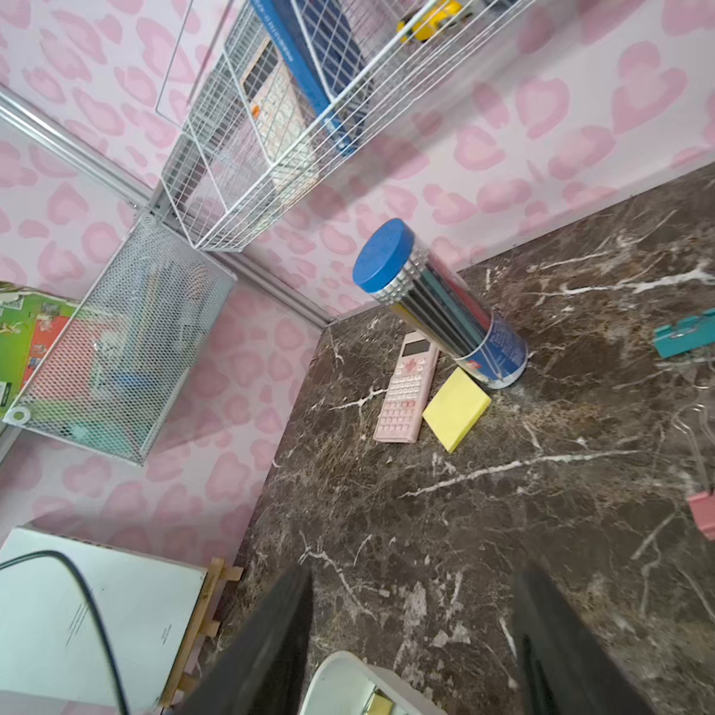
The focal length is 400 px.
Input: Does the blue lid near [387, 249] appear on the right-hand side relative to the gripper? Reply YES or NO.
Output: NO
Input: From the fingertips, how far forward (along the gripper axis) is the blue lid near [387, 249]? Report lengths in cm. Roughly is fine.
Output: 29 centimeters
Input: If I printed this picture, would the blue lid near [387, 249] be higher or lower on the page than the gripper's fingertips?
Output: higher
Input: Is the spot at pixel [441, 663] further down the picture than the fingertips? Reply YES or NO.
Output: YES
